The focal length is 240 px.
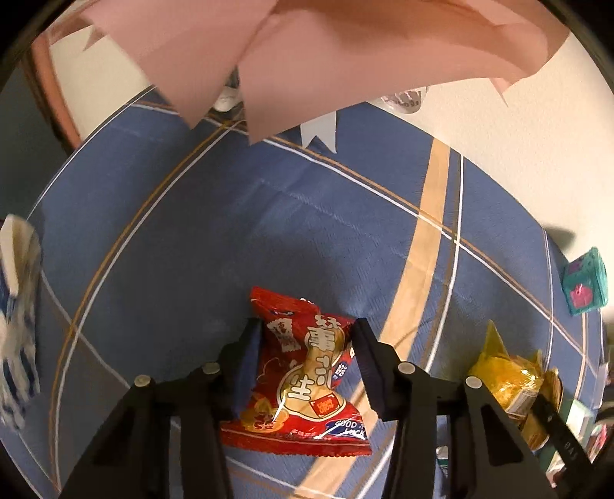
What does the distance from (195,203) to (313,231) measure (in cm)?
9.0

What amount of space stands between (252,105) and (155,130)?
174 millimetres

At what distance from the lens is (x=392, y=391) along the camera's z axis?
0.069 m

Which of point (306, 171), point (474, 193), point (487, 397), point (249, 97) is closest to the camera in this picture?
point (487, 397)

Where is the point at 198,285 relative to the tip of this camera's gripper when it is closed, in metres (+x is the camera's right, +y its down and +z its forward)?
(-0.067, -0.021, 0.007)

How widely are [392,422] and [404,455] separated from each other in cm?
10.4

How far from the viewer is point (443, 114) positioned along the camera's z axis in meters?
0.209

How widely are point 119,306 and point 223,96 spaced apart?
0.542 feet

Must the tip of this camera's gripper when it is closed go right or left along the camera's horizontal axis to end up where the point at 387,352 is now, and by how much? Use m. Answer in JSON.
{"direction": "right", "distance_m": 0.034}

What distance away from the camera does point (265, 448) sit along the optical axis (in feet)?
0.271

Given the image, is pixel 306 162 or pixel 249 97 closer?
pixel 249 97

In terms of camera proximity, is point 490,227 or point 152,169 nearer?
point 152,169

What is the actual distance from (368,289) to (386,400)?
0.091 meters

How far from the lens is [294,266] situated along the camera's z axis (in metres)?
0.151

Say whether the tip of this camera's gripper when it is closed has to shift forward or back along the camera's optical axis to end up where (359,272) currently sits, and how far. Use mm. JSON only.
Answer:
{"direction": "forward", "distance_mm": 25}

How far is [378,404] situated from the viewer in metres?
0.071

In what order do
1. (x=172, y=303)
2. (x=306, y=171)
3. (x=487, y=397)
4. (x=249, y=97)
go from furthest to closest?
(x=306, y=171)
(x=172, y=303)
(x=249, y=97)
(x=487, y=397)

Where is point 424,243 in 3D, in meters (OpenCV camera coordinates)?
(0.095, -0.016, 0.173)

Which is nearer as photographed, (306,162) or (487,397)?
(487,397)

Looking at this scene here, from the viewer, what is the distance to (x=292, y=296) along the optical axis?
143 millimetres

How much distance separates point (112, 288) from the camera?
0.125 m

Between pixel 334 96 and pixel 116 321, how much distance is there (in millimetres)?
182

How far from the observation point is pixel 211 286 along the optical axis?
13.9cm

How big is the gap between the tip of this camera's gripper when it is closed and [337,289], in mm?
34

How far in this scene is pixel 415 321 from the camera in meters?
0.148

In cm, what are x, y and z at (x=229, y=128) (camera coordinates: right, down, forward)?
(-7.3, -13.0, 19.2)

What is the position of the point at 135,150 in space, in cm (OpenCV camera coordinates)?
(-17.2, -11.4, 17.1)
